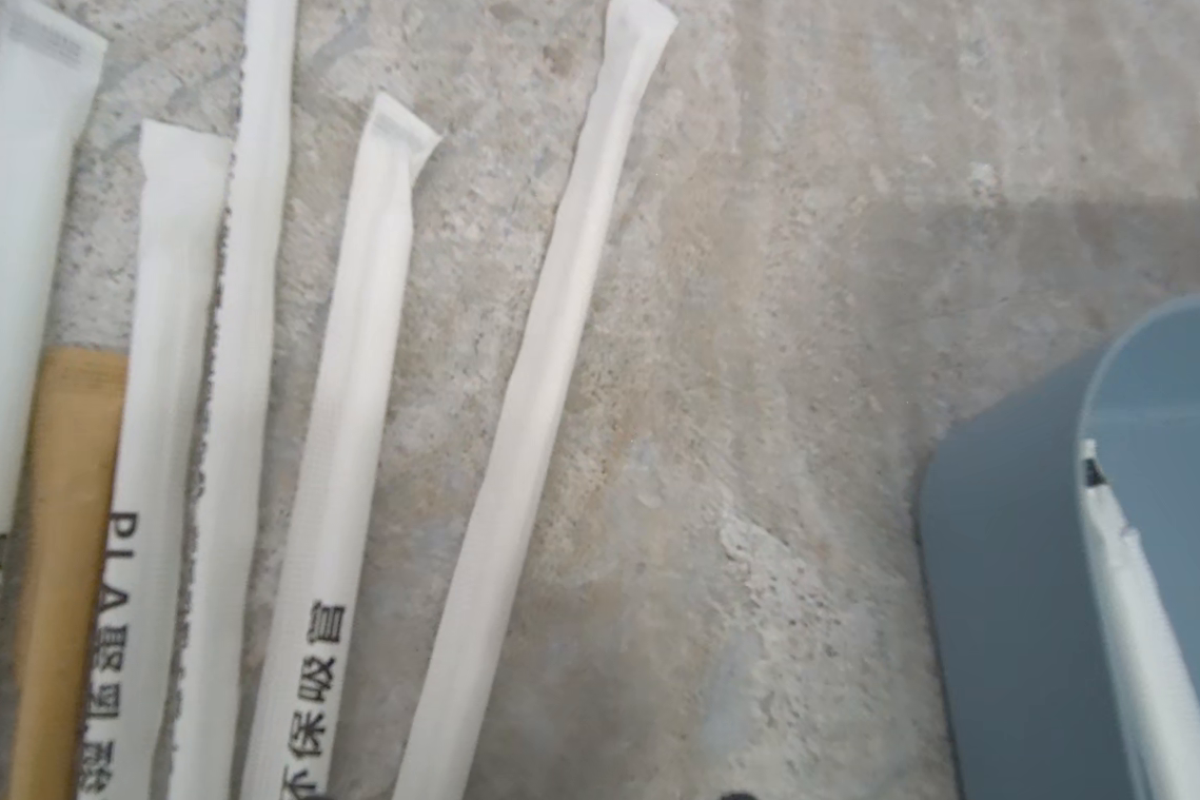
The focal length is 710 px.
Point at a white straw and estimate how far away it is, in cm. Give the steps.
Location: (296, 718)
Edge pixels: (297, 483), (372, 497)
Span in the image = √((372 − 297)² + (497 − 483)²) = 76 px
Actual span ≈ 1.2 cm
Distance = focal length × actual span / span in the image = 710 × 1.2 / 76 = 11.2 cm
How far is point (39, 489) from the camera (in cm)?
10.8
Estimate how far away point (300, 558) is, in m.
0.114
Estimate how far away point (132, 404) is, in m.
0.112
